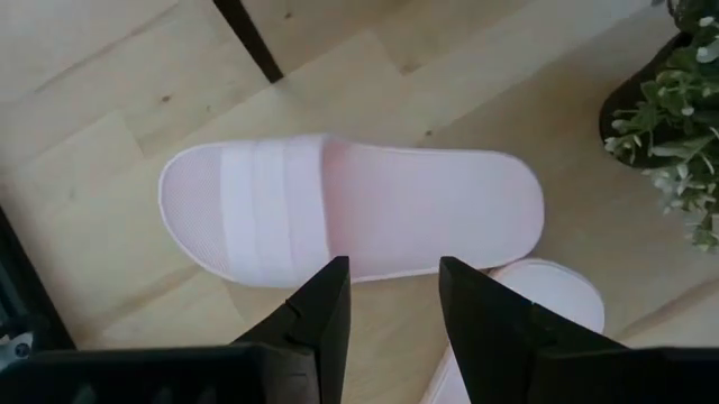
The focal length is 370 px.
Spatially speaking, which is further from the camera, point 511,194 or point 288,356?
point 511,194

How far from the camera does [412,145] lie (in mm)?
267

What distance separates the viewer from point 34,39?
10.91 inches

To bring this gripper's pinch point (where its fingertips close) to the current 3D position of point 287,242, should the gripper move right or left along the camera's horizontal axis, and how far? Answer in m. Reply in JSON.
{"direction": "left", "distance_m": 0.053}

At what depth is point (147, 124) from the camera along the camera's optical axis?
0.895 feet

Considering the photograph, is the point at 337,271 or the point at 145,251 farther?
the point at 145,251

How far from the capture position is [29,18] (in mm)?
278

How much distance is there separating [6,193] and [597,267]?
17.37 inches

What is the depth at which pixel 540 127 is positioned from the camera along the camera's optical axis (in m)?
0.264

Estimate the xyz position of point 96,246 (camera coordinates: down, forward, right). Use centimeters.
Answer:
(3.0, 26.9, -19.9)

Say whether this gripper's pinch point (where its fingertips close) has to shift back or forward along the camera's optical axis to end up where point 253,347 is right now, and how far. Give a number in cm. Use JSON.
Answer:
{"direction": "back", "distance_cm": 7.3}

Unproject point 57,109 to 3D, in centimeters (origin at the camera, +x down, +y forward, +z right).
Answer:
(-7.4, 27.5, -23.3)

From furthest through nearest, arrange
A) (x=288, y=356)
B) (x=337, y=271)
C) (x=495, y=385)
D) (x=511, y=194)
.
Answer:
1. (x=511, y=194)
2. (x=337, y=271)
3. (x=495, y=385)
4. (x=288, y=356)

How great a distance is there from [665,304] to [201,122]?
361mm

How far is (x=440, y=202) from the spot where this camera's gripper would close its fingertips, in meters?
0.151

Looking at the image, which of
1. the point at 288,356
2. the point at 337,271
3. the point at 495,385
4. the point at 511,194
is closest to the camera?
the point at 288,356

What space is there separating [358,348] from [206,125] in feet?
0.655

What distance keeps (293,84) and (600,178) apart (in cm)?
23.5

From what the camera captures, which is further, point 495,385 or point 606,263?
point 606,263

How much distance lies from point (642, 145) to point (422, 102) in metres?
0.147

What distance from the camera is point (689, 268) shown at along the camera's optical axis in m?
0.256

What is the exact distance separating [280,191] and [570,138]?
210 millimetres

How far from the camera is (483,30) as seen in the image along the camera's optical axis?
10.59 inches

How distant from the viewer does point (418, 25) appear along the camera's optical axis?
271 millimetres

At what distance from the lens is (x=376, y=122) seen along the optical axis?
269 millimetres

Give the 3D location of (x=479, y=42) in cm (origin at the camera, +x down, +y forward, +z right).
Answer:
(-12.2, 26.9, 8.7)

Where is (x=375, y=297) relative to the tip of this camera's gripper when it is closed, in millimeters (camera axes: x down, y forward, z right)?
(48, 153, -1)
